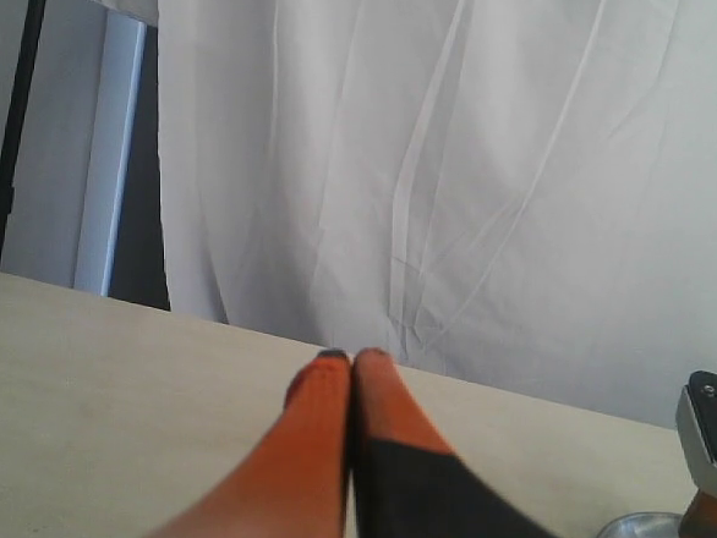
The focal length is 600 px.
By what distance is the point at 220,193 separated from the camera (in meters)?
0.74

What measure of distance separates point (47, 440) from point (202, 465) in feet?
0.37

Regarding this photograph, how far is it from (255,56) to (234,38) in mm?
30

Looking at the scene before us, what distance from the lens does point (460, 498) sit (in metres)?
0.07

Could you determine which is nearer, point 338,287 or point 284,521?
point 284,521

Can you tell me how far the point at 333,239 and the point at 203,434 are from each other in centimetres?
31.7

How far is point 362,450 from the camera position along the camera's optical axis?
0.299 ft

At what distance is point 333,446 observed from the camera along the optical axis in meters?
0.08

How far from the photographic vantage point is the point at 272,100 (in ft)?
2.24

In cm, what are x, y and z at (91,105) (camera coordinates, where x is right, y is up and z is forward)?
(-36.8, 22.5, 81.7)

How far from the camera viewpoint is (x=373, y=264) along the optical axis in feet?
2.50

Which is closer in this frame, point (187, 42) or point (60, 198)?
point (187, 42)

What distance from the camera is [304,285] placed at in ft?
2.50

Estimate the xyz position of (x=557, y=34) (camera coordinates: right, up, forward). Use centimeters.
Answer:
(23.3, 27.5, 70.0)

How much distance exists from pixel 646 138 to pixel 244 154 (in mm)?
488

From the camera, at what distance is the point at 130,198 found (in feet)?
2.92

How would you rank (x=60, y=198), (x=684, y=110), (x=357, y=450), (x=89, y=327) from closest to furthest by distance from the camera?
(x=357, y=450), (x=89, y=327), (x=684, y=110), (x=60, y=198)
